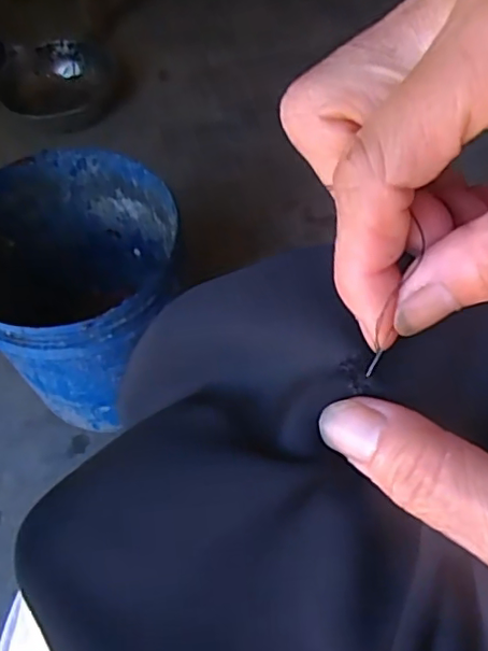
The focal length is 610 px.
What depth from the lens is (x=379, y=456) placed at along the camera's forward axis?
0.151m

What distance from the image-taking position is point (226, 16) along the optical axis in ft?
4.612

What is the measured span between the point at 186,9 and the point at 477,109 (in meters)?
1.386

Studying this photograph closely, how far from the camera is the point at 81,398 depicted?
72.9cm

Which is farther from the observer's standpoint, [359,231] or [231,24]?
[231,24]

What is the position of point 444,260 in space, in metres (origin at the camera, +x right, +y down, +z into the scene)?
(0.048, -0.015, 0.147)

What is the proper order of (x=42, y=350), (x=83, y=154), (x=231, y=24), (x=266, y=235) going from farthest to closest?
(x=231, y=24) > (x=266, y=235) > (x=83, y=154) > (x=42, y=350)

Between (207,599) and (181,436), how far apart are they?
0.156ft

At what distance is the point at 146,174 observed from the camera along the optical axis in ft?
2.362

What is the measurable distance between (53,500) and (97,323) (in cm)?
42.8

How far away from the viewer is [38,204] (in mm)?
763

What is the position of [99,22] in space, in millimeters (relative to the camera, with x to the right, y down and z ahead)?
(-288, -601, 1301)

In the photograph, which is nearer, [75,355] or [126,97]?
[75,355]

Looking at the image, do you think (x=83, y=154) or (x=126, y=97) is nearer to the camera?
(x=83, y=154)

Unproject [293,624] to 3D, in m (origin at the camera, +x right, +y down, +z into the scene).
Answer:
(0.013, 0.080, 0.156)

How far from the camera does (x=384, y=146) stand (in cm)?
13.3

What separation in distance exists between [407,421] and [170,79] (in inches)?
46.95

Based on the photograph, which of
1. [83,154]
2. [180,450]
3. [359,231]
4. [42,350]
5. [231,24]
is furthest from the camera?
[231,24]

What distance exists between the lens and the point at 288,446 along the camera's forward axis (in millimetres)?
164

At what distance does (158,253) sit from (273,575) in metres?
0.693

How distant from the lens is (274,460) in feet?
0.530

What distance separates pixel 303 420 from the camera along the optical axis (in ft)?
0.538
